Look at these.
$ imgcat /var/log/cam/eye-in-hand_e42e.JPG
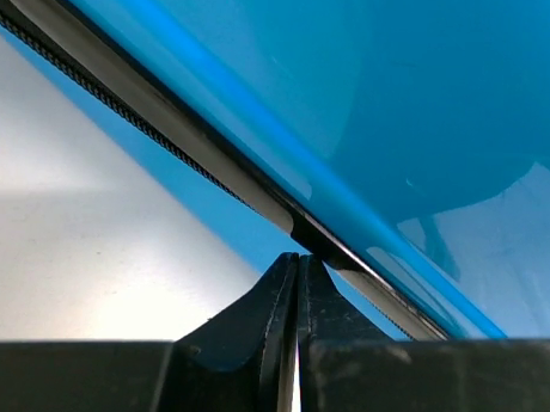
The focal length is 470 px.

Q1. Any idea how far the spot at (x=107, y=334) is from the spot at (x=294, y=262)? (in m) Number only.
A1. 0.112

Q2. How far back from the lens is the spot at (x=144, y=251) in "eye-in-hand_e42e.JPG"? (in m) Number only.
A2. 0.221

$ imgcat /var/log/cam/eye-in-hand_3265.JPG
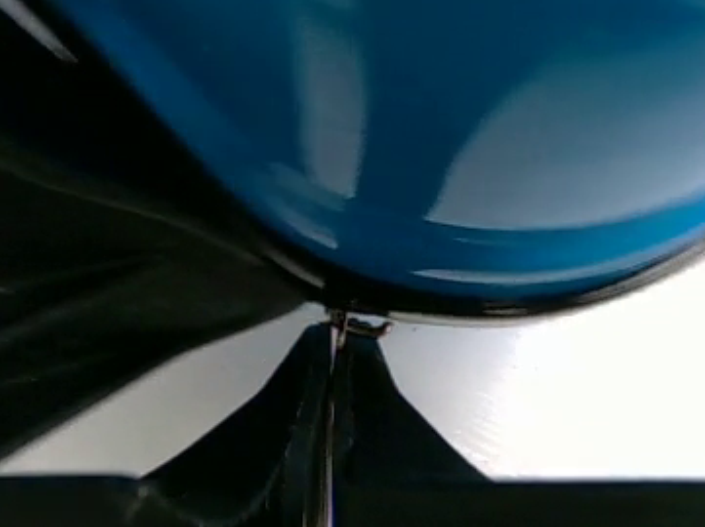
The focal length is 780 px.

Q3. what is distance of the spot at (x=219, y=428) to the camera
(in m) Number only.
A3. 0.095

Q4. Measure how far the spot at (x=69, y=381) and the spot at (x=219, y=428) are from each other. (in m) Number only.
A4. 0.036

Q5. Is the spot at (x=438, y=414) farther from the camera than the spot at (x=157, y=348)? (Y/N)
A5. Y

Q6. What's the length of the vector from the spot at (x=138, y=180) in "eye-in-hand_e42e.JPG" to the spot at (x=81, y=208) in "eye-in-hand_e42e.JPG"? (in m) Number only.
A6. 0.028

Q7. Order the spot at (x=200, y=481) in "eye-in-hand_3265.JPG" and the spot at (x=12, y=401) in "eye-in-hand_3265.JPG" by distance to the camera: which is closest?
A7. spot at (x=200, y=481) in "eye-in-hand_3265.JPG"

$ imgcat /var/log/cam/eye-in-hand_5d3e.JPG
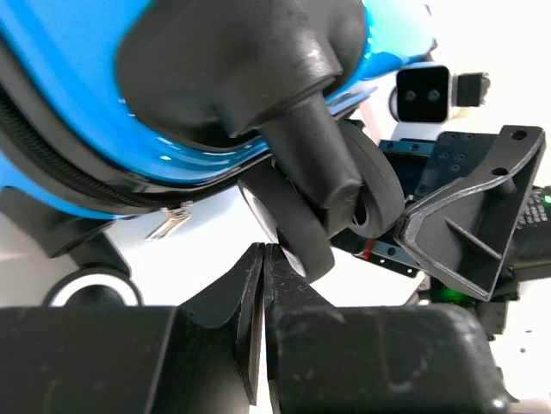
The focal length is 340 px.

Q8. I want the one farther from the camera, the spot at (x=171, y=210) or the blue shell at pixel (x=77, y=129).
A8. spot at (x=171, y=210)

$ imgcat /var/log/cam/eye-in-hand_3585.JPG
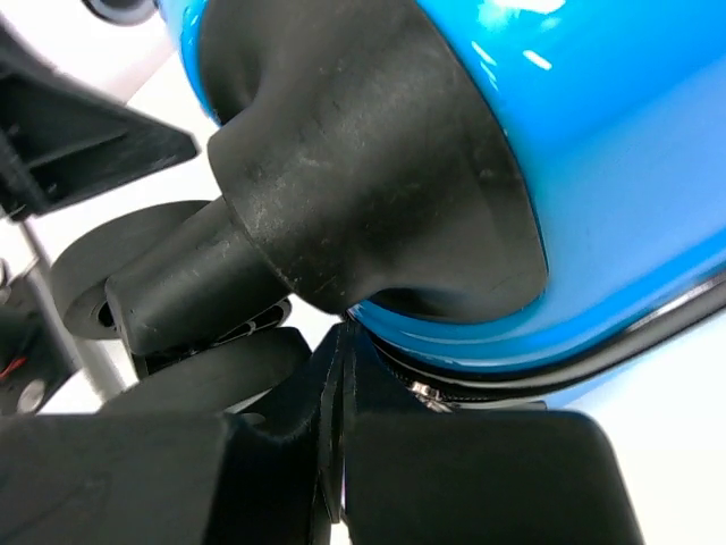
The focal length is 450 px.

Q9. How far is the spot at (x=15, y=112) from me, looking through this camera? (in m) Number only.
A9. 0.213

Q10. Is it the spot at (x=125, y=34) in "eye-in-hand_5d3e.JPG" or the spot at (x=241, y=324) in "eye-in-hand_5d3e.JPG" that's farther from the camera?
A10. spot at (x=125, y=34) in "eye-in-hand_5d3e.JPG"

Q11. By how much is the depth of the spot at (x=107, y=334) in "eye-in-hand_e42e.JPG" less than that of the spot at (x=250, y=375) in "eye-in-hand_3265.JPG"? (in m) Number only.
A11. 0.031

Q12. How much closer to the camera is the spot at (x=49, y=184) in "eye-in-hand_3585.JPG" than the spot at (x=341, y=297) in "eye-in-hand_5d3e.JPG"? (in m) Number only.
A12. 0.248

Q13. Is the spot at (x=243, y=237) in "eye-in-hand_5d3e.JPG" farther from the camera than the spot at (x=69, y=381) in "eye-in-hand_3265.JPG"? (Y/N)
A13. Y

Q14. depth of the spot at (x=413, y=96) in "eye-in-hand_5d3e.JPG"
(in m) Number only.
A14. 0.256

